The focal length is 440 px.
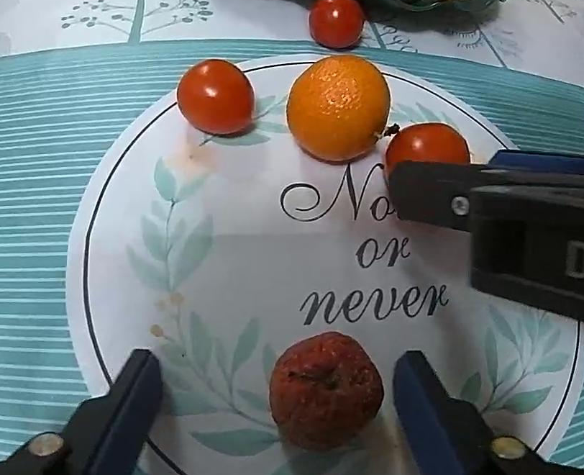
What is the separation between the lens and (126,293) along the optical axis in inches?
5.21

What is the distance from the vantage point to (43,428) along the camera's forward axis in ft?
0.35

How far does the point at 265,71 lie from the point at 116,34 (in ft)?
0.27

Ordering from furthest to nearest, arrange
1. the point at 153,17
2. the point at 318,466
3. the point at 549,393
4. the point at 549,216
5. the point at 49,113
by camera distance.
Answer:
1. the point at 153,17
2. the point at 49,113
3. the point at 549,393
4. the point at 318,466
5. the point at 549,216

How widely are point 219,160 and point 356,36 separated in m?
0.10

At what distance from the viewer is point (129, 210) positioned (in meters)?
0.15

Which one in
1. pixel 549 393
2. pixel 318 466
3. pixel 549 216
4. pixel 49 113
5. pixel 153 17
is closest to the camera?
pixel 549 216

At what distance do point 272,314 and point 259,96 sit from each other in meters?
0.10

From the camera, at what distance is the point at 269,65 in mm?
194

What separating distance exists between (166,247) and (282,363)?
59 millimetres

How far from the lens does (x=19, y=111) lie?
0.16 metres

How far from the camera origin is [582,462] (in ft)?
0.40

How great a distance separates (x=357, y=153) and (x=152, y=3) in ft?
0.50

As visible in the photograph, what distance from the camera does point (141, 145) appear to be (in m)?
0.16

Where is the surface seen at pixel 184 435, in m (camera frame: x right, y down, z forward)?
(-0.030, 0.056, 0.114)

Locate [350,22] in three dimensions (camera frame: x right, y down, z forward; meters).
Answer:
(0.029, -0.103, 0.193)

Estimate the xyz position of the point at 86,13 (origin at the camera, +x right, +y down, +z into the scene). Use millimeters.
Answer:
(-112, -125, 203)

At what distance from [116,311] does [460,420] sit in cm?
10.3

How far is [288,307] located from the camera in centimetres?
13.8

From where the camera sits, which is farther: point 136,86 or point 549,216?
point 136,86

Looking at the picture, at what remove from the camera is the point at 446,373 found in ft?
0.44

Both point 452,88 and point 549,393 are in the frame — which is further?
point 452,88

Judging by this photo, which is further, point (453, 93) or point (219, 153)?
point (453, 93)
